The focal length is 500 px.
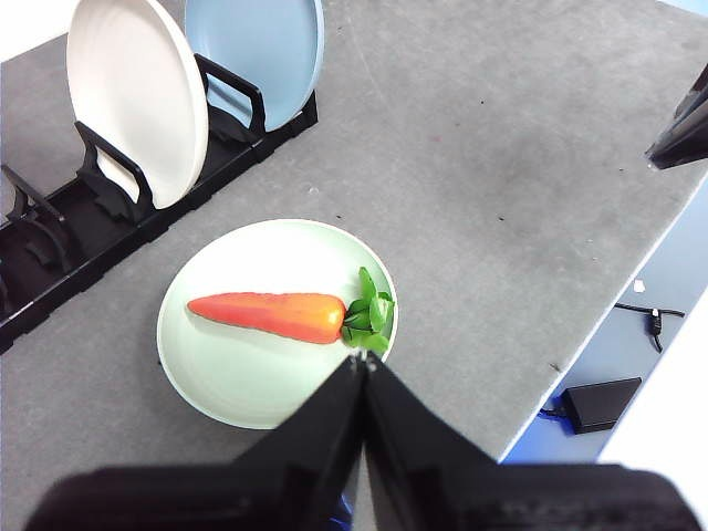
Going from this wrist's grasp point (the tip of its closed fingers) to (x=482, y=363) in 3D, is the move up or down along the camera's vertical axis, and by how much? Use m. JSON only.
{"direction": "down", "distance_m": 0.054}

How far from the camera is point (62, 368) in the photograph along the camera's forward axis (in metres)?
0.427

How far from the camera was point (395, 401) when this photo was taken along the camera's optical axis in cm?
10.1

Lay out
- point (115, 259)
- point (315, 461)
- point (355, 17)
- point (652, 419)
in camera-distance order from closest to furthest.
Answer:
1. point (315, 461)
2. point (652, 419)
3. point (115, 259)
4. point (355, 17)

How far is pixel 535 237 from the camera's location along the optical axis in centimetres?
49.2

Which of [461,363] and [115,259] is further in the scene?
[115,259]

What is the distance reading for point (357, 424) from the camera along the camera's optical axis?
0.368 feet

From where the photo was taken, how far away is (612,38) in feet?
2.225

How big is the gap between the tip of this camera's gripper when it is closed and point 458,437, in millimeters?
48

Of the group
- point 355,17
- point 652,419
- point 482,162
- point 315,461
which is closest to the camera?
point 315,461

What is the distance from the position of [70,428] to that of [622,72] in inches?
27.97

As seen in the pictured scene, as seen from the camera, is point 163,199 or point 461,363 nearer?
point 461,363

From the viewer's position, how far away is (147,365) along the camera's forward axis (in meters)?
0.428

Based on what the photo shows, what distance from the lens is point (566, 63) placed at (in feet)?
2.126

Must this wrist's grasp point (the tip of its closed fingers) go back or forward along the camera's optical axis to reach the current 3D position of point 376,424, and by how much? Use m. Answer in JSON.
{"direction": "back", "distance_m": 0.036}

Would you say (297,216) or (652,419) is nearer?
(652,419)

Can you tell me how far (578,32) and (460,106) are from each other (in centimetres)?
23.1

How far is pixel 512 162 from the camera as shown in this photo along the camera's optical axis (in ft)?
1.805

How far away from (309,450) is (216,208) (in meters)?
0.475

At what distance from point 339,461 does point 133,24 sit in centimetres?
49.5

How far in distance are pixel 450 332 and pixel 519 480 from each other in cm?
38.7

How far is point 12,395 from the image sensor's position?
415mm

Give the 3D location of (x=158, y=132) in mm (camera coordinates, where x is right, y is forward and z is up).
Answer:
(-199, 493, 131)

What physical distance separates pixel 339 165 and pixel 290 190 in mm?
63

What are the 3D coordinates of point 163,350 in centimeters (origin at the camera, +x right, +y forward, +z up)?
(-16.1, 40.9, -6.8)

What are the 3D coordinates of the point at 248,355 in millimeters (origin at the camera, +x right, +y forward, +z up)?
(-96, 425, -76)

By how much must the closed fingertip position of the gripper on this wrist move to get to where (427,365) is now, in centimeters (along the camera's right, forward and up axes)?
(5.5, 28.6, -5.6)
